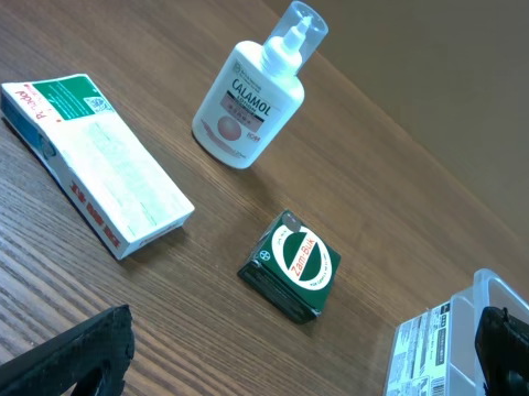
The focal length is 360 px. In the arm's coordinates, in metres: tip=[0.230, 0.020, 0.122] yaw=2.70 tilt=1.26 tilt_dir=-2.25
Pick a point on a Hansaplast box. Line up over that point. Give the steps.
Hansaplast box: at (290, 267)
Where the gripper would land: below the image
Gap right in the image ≈ 0.065 m
Gap up in the image ≈ 0.094 m
Image right, in the arm's axes = (cos(yaw), sin(yaw)) = (cos(2.70), sin(2.70)) = (-0.904, 0.427)
Image up, in the arm's axes = (-sin(yaw), cos(yaw)) = (-0.427, -0.904)
Move = gap right * image right + gap up * image up = 0.065 * (-0.904, 0.427) + 0.094 * (-0.427, -0.904) = (-0.099, -0.057) m
Goal = tip + move = (0.230, 0.020) + (-0.099, -0.057) = (0.131, -0.037) m
Distance to move = sqrt((-0.099)^2 + (-0.057)^2) = 0.114 m
Lined up to begin with (within 0.02 m)? 0.114 >= 0.02, so no
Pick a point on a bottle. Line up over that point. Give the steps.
Bottle: at (254, 99)
Where the gripper would land: below the image
Gap right in the image ≈ -0.001 m
Gap up in the image ≈ 0.189 m
Image right, in the arm's axes = (cos(yaw), sin(yaw)) = (cos(2.70), sin(2.70)) = (-0.904, 0.427)
Image up, in the arm's axes = (-sin(yaw), cos(yaw)) = (-0.427, -0.904)
Move = gap right * image right + gap up * image up = -0.001 * (-0.904, 0.427) + 0.189 * (-0.427, -0.904) = (-0.080, -0.171) m
Goal = tip + move = (0.230, 0.020) + (-0.080, -0.171) = (0.150, -0.151) m
Distance to move = sqrt((-0.080)^2 + (-0.171)^2) = 0.189 m
Lined up to begin with (within 0.02 m)? 0.189 >= 0.02, so no
